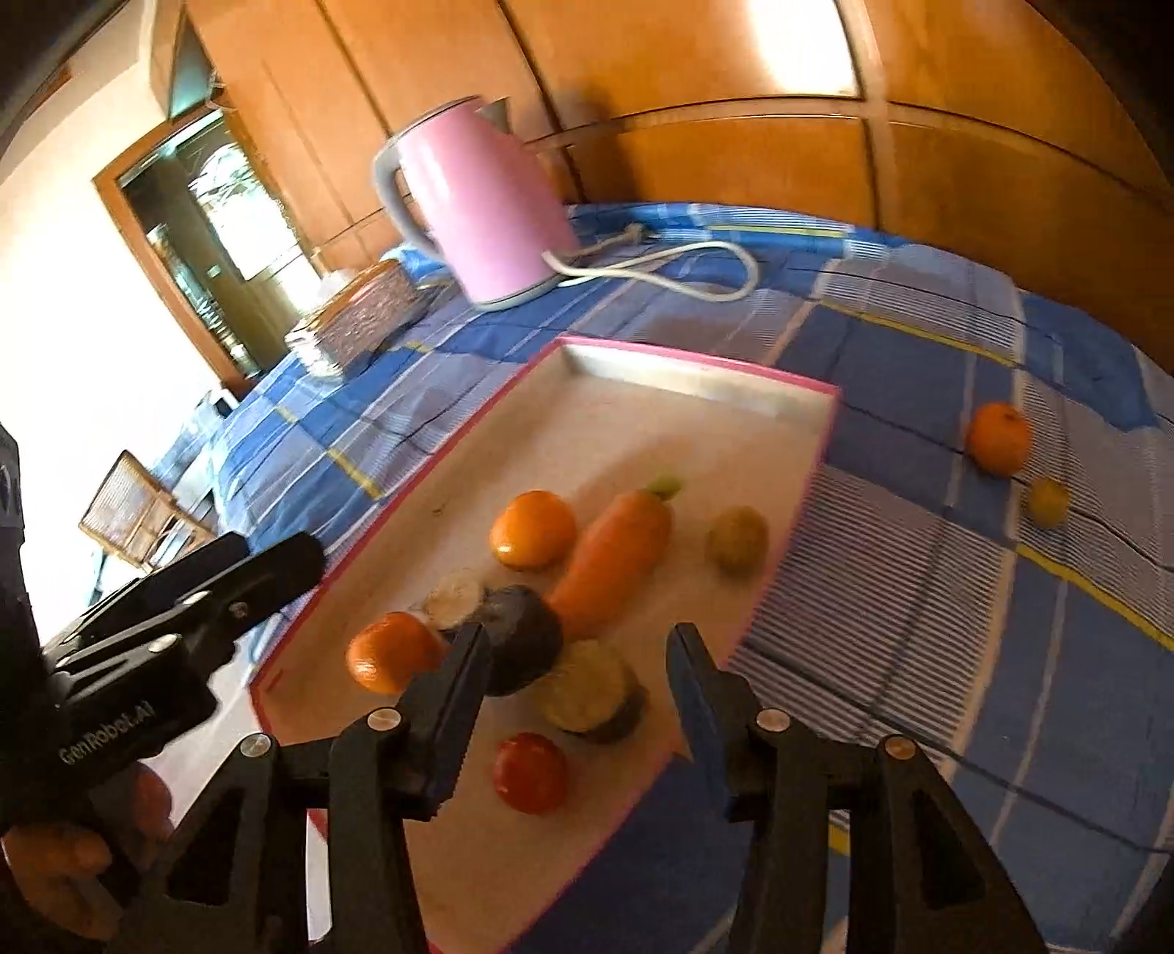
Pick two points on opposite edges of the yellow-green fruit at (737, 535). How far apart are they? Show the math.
Physical size ≈ 2.9 cm
Edges: (734, 576), (740, 506)
Size in the image = √((740 - 734)² + (576 - 506)²) = 70 px
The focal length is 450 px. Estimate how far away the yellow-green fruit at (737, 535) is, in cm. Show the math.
Depth = focal length · physical size / size in the image = 450 · 2.9 / 70 = 18.6 cm
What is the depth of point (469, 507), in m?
0.258
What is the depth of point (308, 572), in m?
0.123
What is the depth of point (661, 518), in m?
0.185
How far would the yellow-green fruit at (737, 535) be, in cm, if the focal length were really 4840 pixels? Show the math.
Depth = focal length · physical size / size in the image = 4840 · 2.9 / 70 = 200.5 cm
